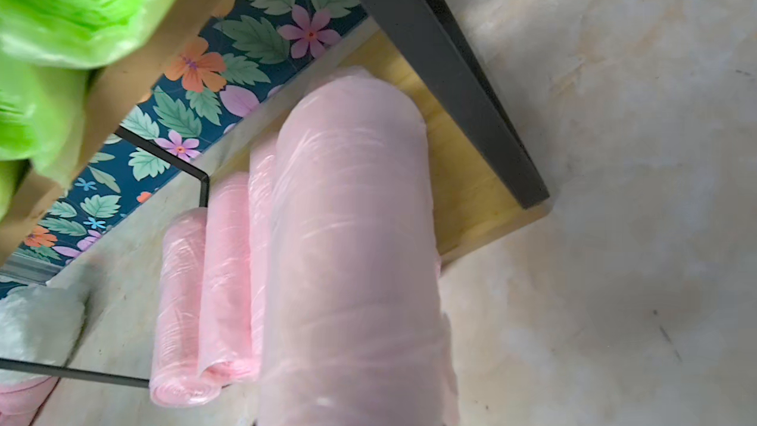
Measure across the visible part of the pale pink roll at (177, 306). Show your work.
True size ≈ 13.2 cm
Endpoints: (171, 222), (186, 406)
Size in the image = √((186 - 171)² + (406 - 222)²) = 185 px
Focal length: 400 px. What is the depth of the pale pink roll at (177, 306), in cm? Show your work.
Distance from the camera = focal length · true size / size in the image = 400 · 13.2 / 185 = 28.5 cm
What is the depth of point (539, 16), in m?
0.242
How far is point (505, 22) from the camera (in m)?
0.259
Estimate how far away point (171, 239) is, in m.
0.324
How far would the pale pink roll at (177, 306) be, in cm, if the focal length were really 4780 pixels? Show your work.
Distance from the camera = focal length · true size / size in the image = 4780 · 13.2 / 185 = 341.1 cm
